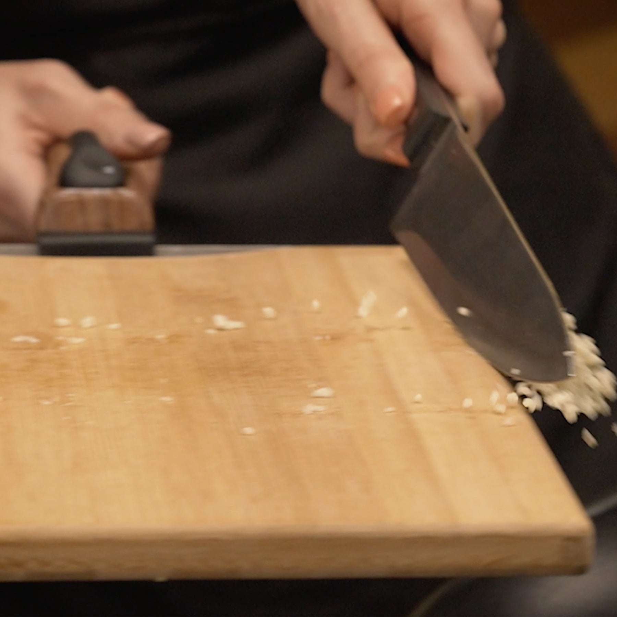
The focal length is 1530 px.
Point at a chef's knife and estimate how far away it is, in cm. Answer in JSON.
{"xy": [475, 247], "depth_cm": 75.1}
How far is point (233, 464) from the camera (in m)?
0.664
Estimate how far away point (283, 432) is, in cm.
68.8
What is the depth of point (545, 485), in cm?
66.3
